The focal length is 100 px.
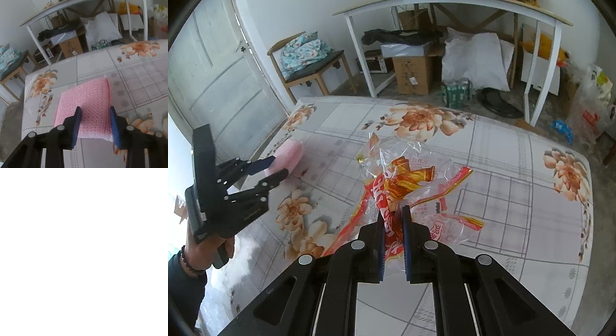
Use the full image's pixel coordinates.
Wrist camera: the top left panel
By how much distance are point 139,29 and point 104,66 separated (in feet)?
5.256

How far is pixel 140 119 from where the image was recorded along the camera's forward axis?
126 mm

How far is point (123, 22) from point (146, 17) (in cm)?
72.2

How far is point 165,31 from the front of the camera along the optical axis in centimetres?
89.8

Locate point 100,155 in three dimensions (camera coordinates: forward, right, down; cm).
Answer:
(11.6, 2.2, 10.6)

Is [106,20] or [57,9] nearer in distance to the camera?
[57,9]

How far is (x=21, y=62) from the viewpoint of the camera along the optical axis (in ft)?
2.637

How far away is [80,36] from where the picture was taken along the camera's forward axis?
42.91 inches

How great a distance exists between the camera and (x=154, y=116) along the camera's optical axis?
0.119 m

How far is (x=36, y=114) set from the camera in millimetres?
203

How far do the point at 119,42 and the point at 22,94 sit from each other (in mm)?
1468

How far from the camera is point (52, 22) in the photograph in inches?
47.17

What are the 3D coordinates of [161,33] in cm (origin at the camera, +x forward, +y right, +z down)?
(92.4, 108.5, -74.7)

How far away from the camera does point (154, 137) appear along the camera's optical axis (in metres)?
0.055

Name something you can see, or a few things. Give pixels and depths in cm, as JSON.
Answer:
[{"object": "floral tablecloth", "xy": [149, 82], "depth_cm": 15.8}]

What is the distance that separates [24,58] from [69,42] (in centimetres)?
51.7

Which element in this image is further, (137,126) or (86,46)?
(86,46)
